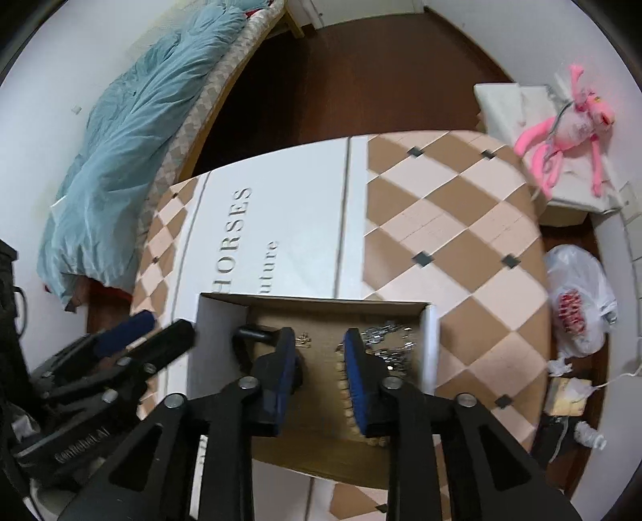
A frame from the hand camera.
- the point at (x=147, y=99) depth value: 39.6 cm
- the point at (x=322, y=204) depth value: 25.0 cm
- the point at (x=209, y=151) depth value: 113.7 cm
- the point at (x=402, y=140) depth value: 23.6 cm
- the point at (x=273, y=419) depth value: 6.9 cm
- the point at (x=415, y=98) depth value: 78.3 cm
